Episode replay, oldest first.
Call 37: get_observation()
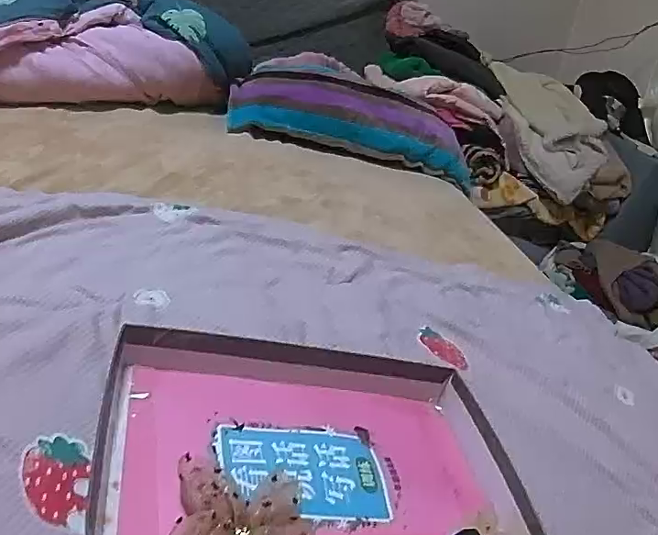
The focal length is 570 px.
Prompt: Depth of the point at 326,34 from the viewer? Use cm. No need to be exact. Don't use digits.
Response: Two hundred two centimetres

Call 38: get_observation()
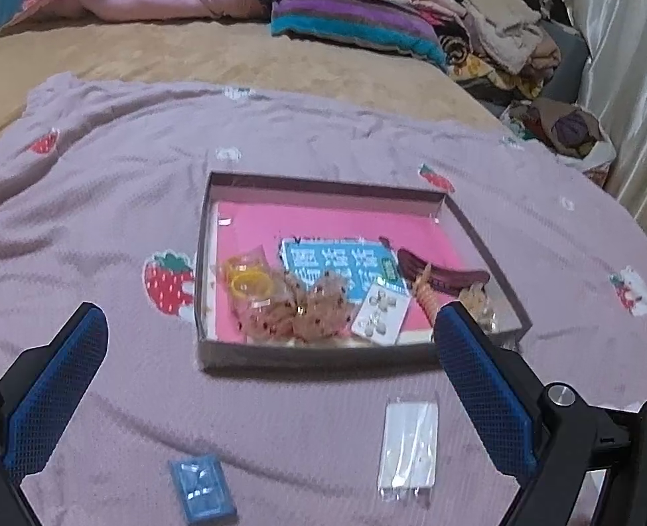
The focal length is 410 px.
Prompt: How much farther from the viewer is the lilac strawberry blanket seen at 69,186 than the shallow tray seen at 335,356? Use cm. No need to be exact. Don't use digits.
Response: Seven centimetres

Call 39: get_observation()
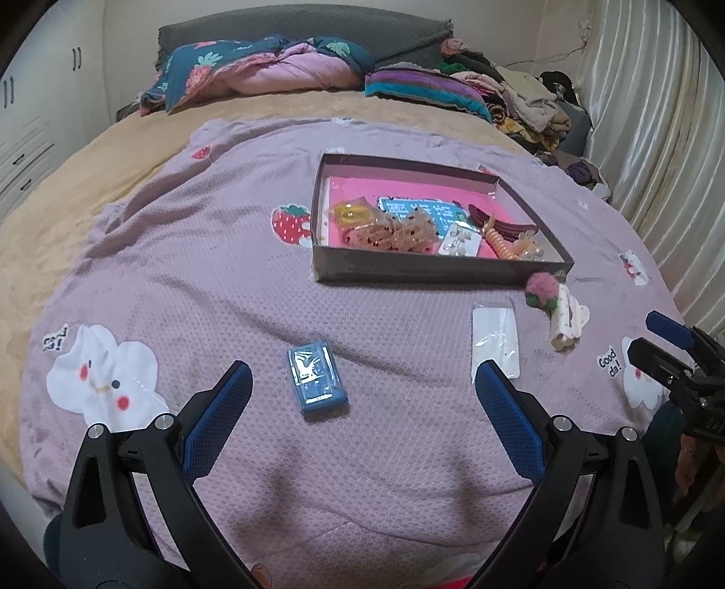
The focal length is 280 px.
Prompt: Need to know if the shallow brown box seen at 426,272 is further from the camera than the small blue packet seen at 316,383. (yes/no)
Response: Yes

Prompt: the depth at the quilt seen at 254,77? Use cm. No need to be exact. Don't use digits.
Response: Eighty-seven centimetres

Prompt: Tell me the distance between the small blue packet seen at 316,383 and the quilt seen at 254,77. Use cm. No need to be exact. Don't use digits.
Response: One hundred twenty-seven centimetres

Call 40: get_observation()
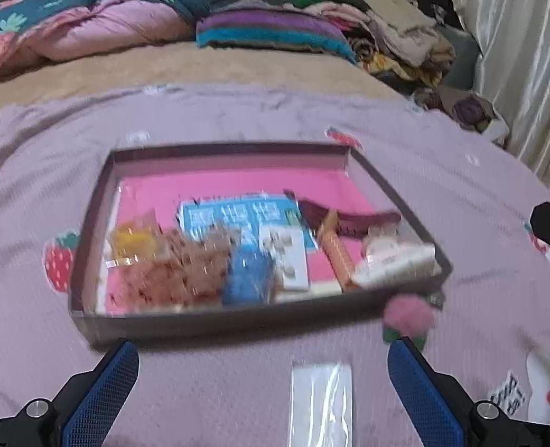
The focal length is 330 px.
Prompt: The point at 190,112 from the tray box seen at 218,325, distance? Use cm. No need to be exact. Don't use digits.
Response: Forty centimetres

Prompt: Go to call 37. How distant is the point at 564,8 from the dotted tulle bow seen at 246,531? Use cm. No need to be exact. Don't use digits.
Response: Two hundred sixty-nine centimetres

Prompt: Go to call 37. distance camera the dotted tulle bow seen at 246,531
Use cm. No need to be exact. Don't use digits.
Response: Twenty-nine centimetres

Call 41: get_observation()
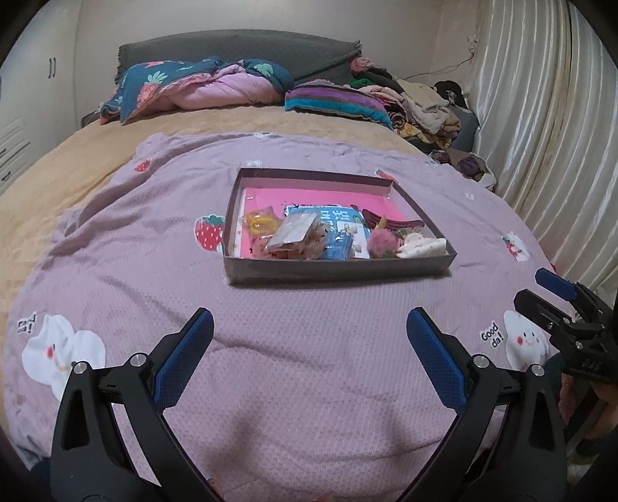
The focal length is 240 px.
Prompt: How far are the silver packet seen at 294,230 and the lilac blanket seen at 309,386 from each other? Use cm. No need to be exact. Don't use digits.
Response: Sixteen centimetres

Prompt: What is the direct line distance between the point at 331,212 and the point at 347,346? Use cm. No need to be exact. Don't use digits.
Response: Twenty-two centimetres

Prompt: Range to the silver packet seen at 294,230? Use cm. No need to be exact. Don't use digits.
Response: Twenty-six centimetres

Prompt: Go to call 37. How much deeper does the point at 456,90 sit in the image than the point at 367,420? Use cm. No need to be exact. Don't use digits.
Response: One hundred thirty centimetres

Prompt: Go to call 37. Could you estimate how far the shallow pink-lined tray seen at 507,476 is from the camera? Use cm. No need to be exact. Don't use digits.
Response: Forty-one centimetres

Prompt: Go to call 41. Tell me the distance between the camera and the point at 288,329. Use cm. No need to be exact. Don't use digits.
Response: Twenty-two centimetres

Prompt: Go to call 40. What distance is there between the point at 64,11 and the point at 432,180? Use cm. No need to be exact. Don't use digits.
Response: One hundred twenty-four centimetres

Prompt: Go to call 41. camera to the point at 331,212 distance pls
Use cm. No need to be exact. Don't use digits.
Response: Thirty-eight centimetres

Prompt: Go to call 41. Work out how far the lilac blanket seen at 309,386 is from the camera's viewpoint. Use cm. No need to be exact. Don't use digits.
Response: Eighteen centimetres

